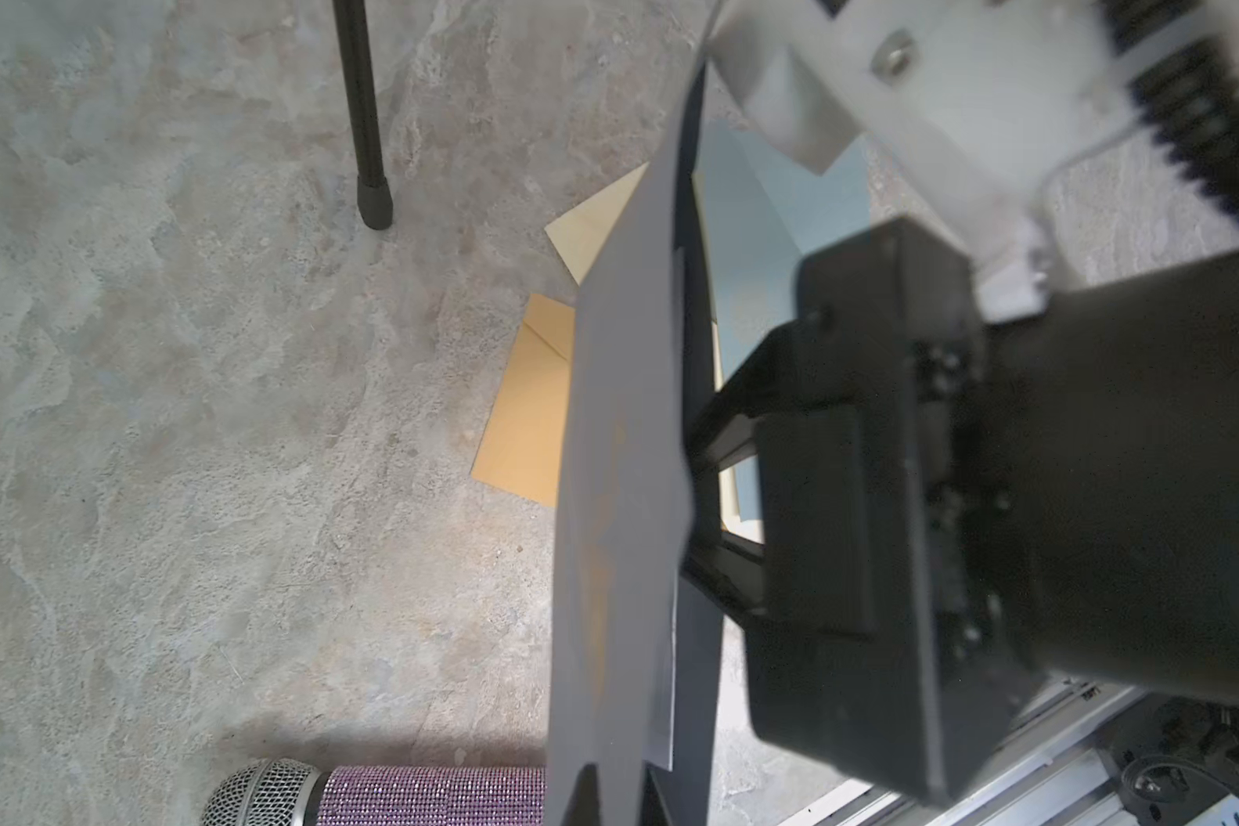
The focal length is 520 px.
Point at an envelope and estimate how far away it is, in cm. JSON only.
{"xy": [519, 454], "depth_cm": 30.3}
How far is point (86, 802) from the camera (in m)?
0.277
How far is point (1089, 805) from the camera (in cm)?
33.0
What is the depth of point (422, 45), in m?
0.303
